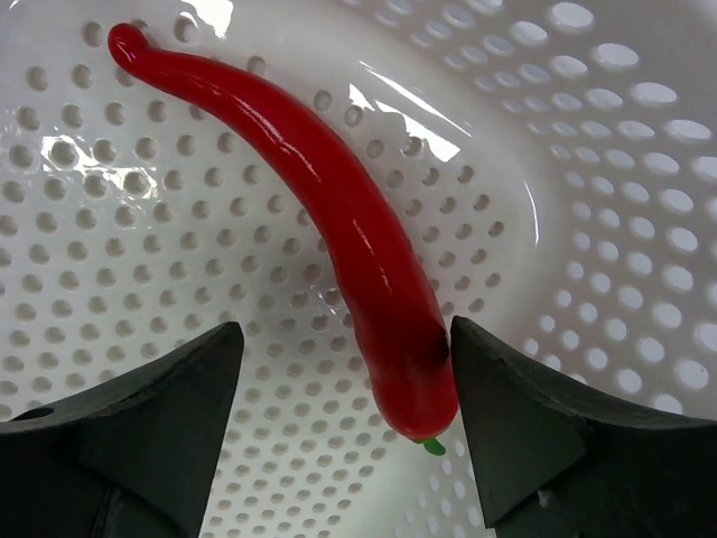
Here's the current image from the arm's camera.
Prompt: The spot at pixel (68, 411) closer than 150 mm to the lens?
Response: Yes.

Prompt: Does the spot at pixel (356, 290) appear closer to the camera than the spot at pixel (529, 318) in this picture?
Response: Yes.

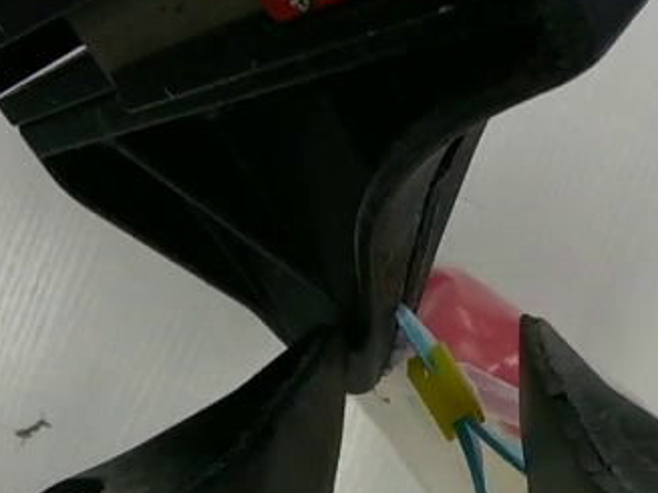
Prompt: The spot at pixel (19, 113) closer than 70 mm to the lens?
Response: No.

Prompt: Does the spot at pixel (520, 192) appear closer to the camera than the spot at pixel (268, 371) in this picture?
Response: No.

